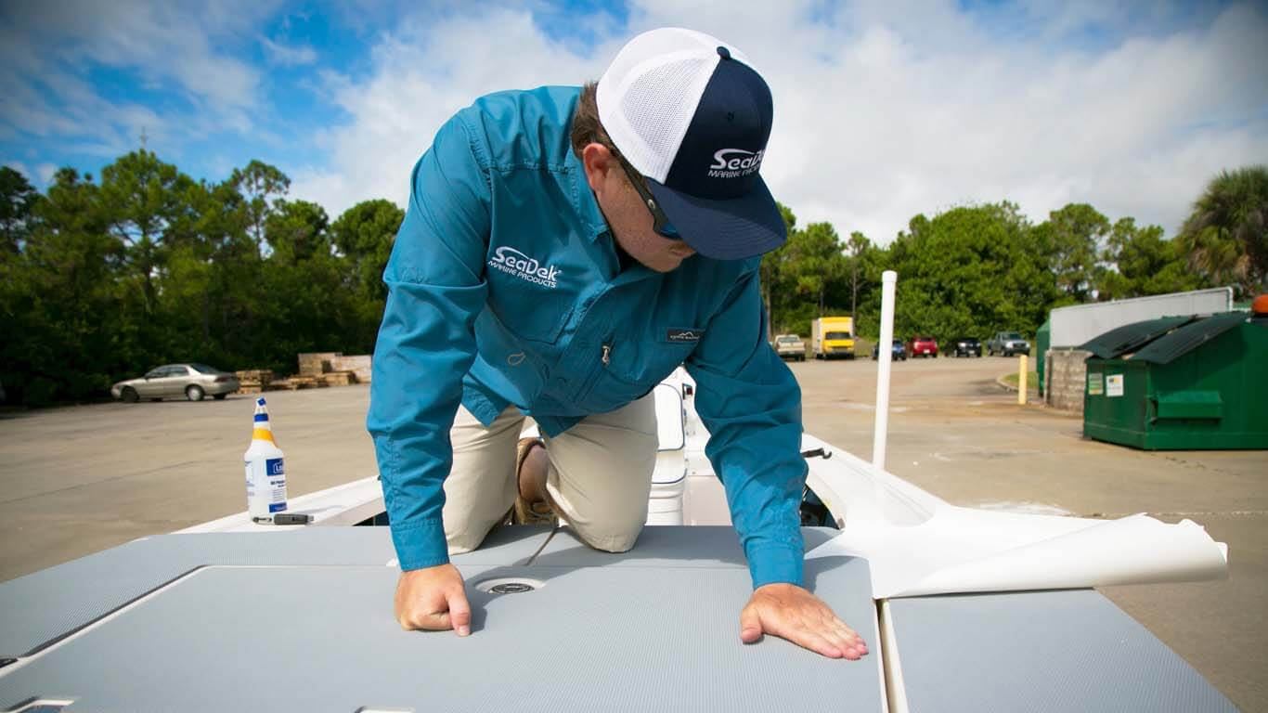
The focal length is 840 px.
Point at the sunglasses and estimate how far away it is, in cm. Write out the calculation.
Position in the image: (647, 200)
Edges: (610, 146), (674, 239)
Span in pixels = √((674 - 610)² + (239 - 146)²) = 113 px
Real span ≈ 13.0 cm
Distance from the camera = focal length · real span / span in pixels = 840 · 13.0 / 113 = 96.6 cm
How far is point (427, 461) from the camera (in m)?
0.975
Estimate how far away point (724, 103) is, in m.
0.882
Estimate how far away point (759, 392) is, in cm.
113.9
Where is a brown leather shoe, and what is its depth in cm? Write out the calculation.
Position in the image: (524, 504)
Edges: (524, 438), (536, 525)
Span in pixels = √((536 - 524)² + (525 - 438)²) = 88 px
Real span ≈ 17.3 cm
Distance from the camera = focal length · real span / span in pixels = 840 · 17.3 / 88 = 165.1 cm
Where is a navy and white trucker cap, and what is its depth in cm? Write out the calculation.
Position in the image: (695, 137)
Edges: (644, 33), (754, 253)
Span in pixels = √((754 - 644)² + (253 - 33)²) = 246 px
Real span ≈ 26.7 cm
Distance from the camera = focal length · real span / span in pixels = 840 · 26.7 / 246 = 91.2 cm
